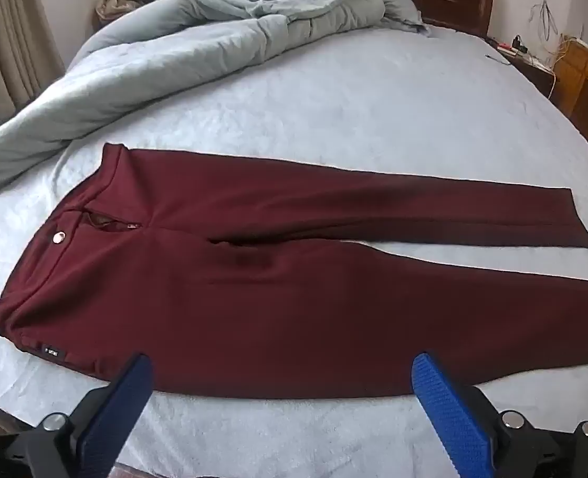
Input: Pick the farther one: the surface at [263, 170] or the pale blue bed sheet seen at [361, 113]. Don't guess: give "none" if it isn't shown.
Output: the pale blue bed sheet seen at [361, 113]
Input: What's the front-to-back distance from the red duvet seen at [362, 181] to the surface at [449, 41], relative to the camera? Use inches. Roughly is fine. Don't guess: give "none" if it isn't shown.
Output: none
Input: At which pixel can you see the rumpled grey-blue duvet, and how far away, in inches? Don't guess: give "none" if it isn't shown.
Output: [178, 44], 28 inches
